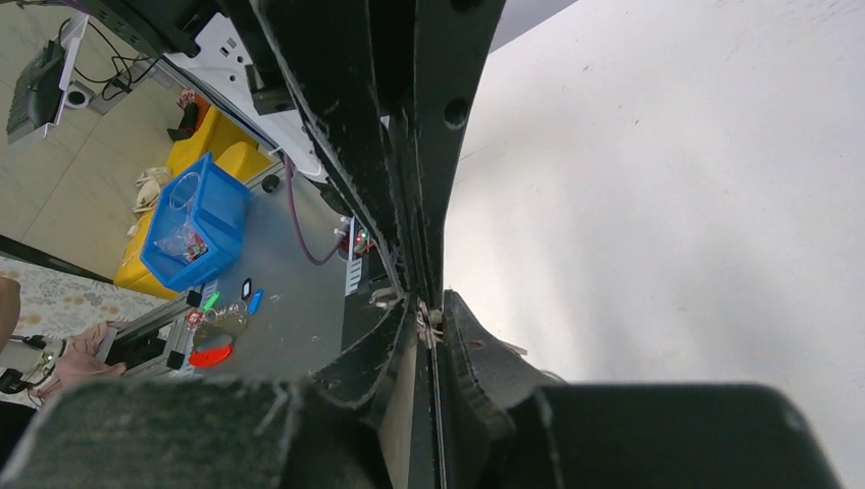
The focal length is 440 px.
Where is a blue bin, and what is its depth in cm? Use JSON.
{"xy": [220, 199], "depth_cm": 86.7}
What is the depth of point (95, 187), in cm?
249.5
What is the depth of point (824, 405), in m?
0.291
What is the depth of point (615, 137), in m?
0.500
